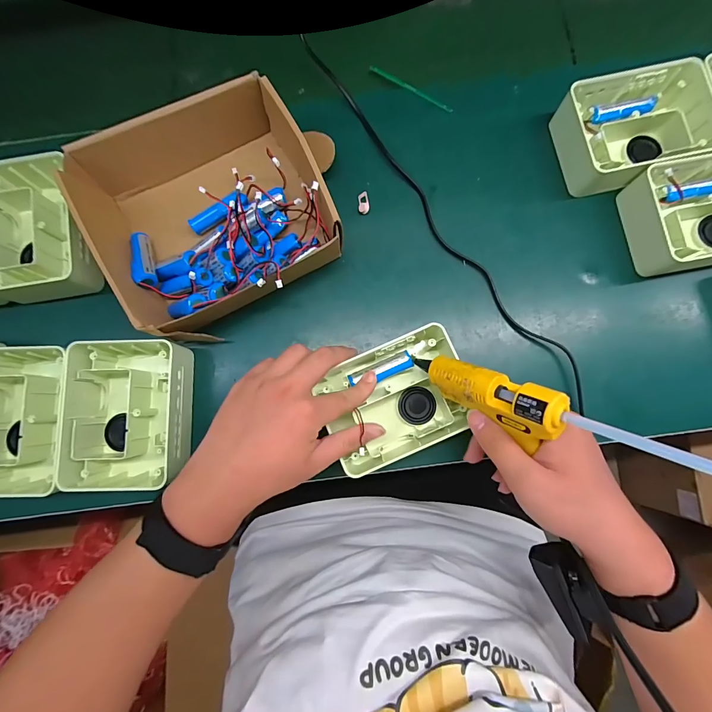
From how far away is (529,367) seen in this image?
38.4 centimetres

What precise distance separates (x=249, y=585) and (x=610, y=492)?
0.40m

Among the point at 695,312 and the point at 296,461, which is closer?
the point at 296,461

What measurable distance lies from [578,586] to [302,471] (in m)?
0.24

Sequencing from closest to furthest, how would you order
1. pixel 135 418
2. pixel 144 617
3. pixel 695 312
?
1. pixel 144 617
2. pixel 135 418
3. pixel 695 312

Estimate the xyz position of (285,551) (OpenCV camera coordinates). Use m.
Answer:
(-0.087, 0.241, 0.437)

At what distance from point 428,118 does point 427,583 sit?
0.51m

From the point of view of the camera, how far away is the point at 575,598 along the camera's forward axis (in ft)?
0.93

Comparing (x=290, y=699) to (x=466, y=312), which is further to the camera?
(x=466, y=312)

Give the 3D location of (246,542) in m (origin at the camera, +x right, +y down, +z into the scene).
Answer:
(-0.144, 0.246, 0.468)

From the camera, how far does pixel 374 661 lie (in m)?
0.29

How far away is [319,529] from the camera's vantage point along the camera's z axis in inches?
17.49

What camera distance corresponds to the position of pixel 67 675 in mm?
242

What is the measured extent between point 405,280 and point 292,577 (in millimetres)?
359

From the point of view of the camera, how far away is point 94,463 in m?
0.35

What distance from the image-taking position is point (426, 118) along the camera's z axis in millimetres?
420

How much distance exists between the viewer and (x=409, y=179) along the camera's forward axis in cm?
40.6

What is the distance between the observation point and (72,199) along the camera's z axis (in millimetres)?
321

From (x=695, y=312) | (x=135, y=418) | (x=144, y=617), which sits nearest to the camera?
(x=144, y=617)

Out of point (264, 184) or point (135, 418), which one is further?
point (264, 184)

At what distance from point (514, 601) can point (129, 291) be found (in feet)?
1.63

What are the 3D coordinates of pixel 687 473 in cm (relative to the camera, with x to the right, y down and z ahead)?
(76.5, 27.1, 81.6)

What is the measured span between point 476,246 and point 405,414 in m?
0.20
